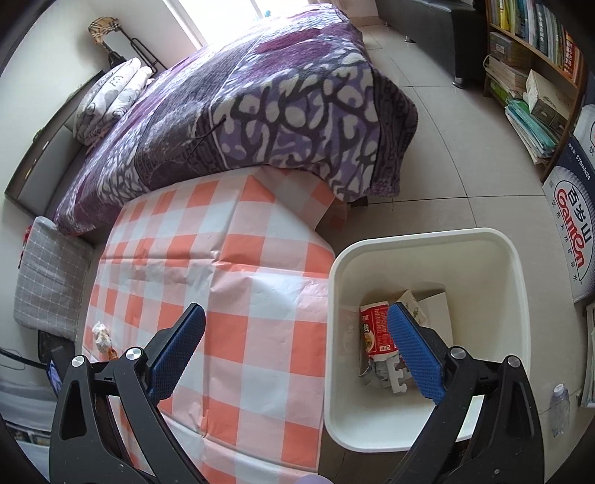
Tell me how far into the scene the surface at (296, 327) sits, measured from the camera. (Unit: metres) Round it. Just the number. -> 0.23
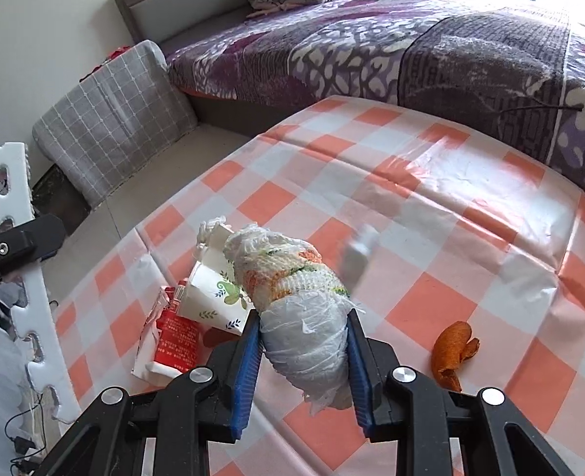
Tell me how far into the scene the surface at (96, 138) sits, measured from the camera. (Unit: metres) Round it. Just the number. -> 1.06
